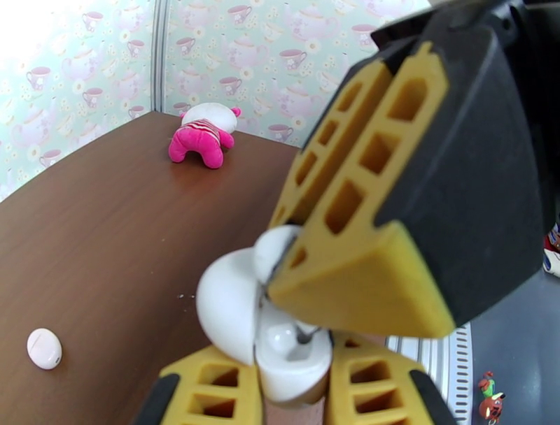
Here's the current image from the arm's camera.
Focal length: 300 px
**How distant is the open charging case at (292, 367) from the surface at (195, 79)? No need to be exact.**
I'd say 854 mm.

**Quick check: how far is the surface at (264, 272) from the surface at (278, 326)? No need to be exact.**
Roughly 16 mm.

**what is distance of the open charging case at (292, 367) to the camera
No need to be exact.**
61 mm from the camera.

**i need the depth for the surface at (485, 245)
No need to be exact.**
It's about 37 mm away.

